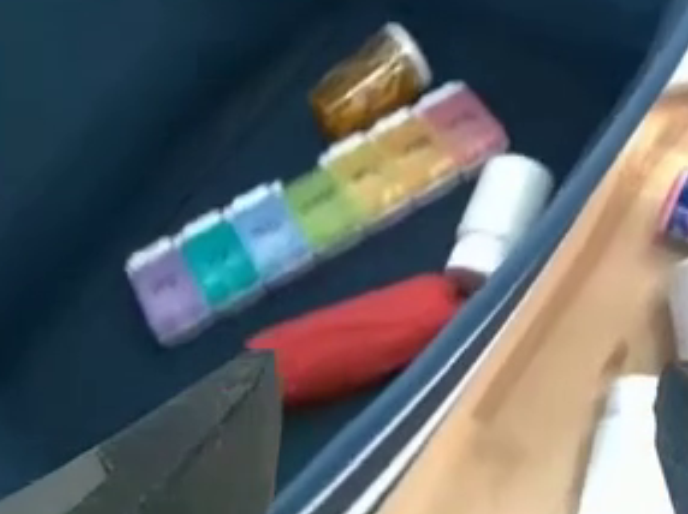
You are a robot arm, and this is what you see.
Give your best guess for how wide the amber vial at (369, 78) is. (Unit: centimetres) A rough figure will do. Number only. 4
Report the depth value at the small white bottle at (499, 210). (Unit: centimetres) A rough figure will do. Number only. 41
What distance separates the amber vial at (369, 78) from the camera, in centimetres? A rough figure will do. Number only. 46
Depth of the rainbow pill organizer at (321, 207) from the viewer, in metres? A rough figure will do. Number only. 0.44
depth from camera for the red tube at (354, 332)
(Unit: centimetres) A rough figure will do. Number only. 39
